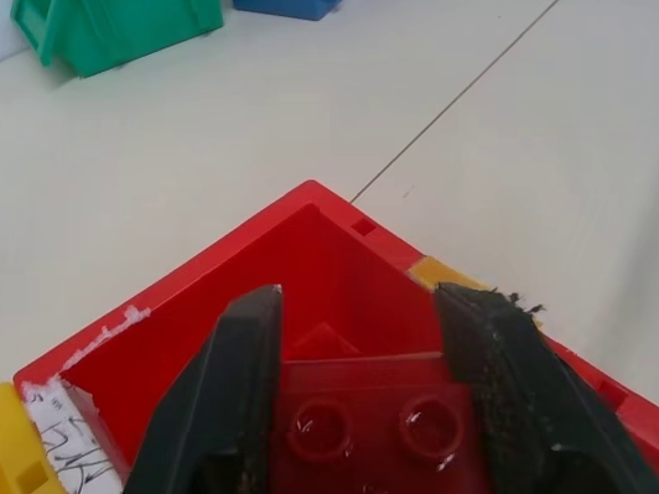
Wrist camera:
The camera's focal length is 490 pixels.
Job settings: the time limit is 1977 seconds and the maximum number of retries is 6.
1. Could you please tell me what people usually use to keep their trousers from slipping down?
A belt
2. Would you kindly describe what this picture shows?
A dark two-fingered gripper holds a red object with two round recesses over a red bin on a pale surface, with parts of green, blue and yellow items around the edges.
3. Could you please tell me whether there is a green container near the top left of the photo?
Yes, there is a green container near the top left.
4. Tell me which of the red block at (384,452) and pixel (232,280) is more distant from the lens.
pixel (232,280)
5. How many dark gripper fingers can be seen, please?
There are two dark gripper fingers.
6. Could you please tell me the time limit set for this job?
1977 seconds
